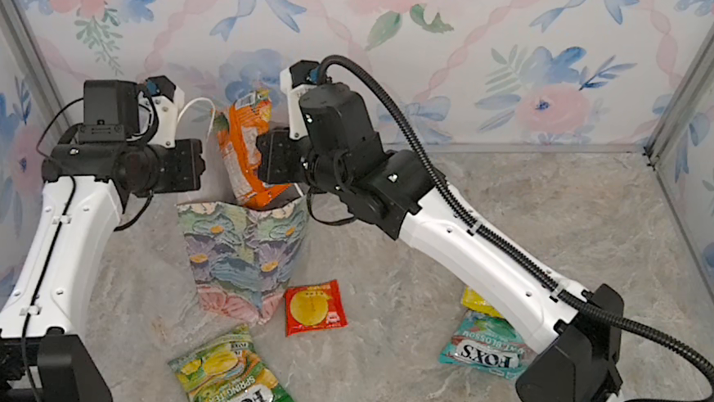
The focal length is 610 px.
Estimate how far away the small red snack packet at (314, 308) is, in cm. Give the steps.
Endpoints: (284, 313), (344, 303)
True span ~ 10.1 cm
Apparent span = sqrt((344 - 284)**2 + (313 - 303)**2) = 61 px
Depth = focal length * true span / apparent span = 610 * 10.1 / 61 = 101.0 cm
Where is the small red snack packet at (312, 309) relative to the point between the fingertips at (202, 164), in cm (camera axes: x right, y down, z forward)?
15.3, 22.4, 11.5
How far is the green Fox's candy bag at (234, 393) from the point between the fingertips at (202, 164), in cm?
33.2
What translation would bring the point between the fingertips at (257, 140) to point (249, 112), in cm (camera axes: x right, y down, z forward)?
-1.0, -3.8, 0.3
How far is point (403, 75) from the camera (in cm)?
114.3
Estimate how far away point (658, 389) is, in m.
0.920
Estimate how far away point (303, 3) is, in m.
1.029
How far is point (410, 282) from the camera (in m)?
1.039
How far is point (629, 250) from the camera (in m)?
1.079
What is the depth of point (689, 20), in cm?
104.4
